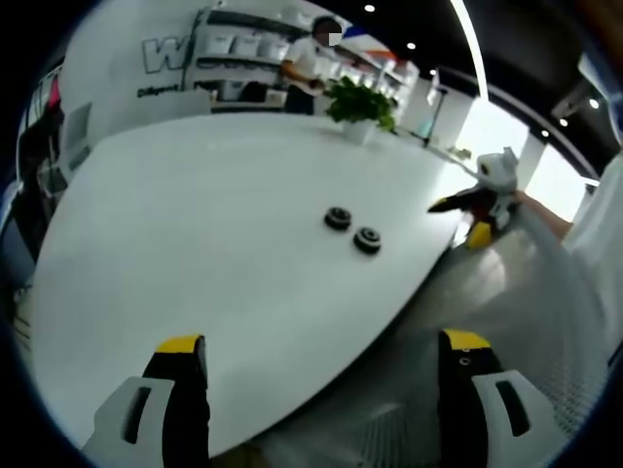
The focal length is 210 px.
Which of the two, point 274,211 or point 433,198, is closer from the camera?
point 274,211

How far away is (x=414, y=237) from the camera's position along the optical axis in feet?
1.175

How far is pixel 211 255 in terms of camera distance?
0.221 metres

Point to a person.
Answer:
(310,65)

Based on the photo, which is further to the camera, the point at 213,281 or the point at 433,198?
the point at 433,198

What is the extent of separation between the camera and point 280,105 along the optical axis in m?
2.161

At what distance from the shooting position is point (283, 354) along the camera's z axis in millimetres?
161

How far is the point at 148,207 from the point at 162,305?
0.633 ft

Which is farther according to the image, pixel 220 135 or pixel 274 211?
pixel 220 135

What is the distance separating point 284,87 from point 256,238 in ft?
10.103

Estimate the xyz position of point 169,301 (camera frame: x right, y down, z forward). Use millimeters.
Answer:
(-149, 63, 163)

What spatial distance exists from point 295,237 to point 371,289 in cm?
12.1

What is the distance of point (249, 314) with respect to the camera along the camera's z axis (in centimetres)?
18.2

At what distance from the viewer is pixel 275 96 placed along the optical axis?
208.4cm

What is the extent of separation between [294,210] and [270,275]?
13.7 centimetres

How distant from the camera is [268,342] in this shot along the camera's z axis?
0.166 m

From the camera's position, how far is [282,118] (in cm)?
98.7

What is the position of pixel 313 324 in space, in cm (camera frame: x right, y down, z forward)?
(-0.4, 8.4, 19.2)
